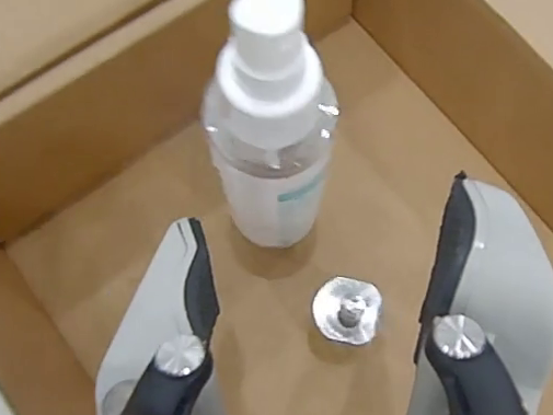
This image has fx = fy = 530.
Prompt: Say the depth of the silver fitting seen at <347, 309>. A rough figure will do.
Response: 18cm

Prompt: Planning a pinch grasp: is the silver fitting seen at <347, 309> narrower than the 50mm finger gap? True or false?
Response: true

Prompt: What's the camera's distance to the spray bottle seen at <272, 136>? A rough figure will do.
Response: 14cm

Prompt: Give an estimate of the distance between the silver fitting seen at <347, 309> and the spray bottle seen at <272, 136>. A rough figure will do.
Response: 7cm

